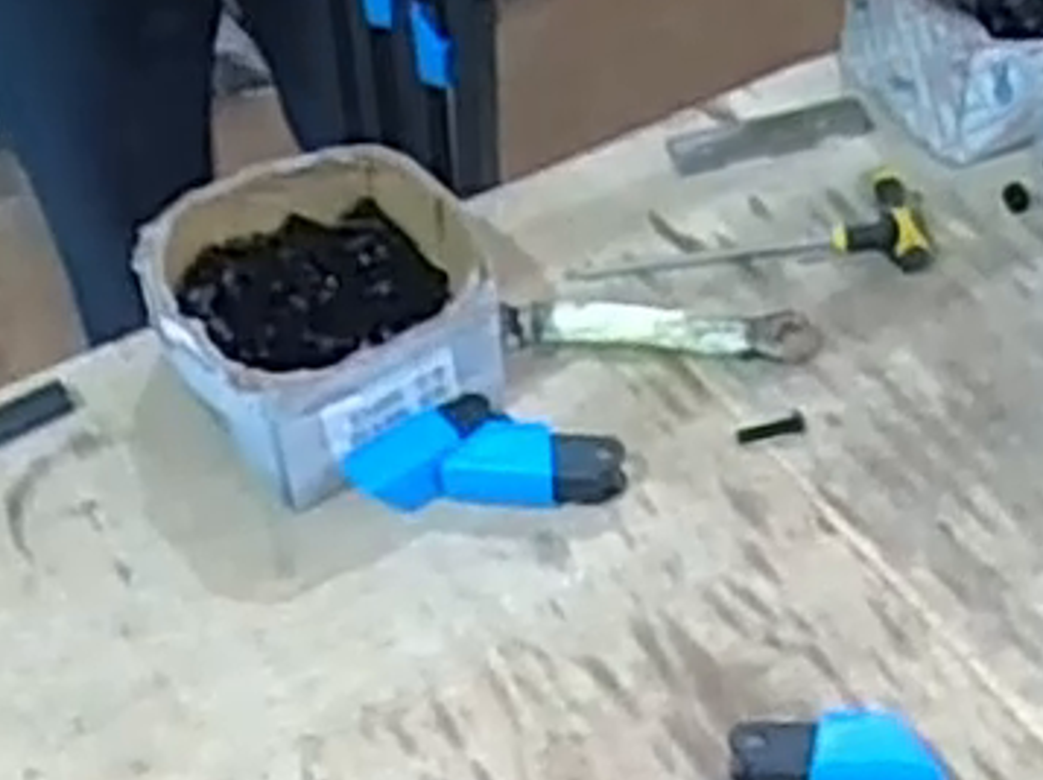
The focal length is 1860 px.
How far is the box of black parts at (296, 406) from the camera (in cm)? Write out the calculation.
Edge pixels: (189, 390), (471, 216)
Real size across the view ≈ 17.1 cm
Size in pixels = √((471 − 189)² + (390 − 216)²) = 331 px
Depth = focal length × real size ÷ size in pixels = 1860 × 17.1 ÷ 331 = 96.1 cm
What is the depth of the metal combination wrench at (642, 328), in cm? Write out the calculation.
Edge pixels: (504, 319), (820, 340)
Real size across the view ≈ 16.6 cm
Size in pixels = √((820 − 504)² + (340 − 319)²) = 317 px
Depth = focal length × real size ÷ size in pixels = 1860 × 16.6 ÷ 317 = 97.4 cm
